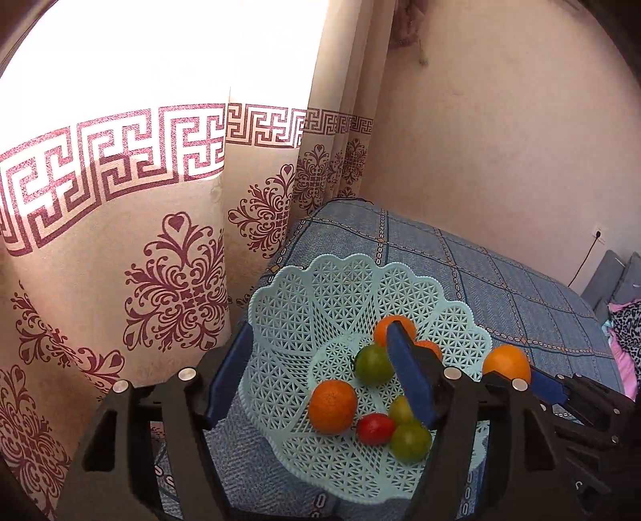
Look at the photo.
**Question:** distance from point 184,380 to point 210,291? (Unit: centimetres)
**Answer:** 13.5 cm

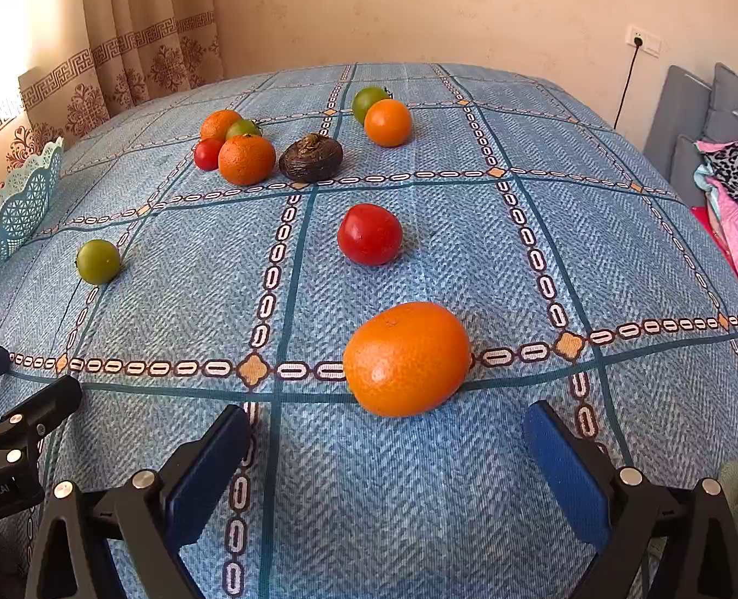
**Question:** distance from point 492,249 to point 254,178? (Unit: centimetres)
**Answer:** 15.3 cm

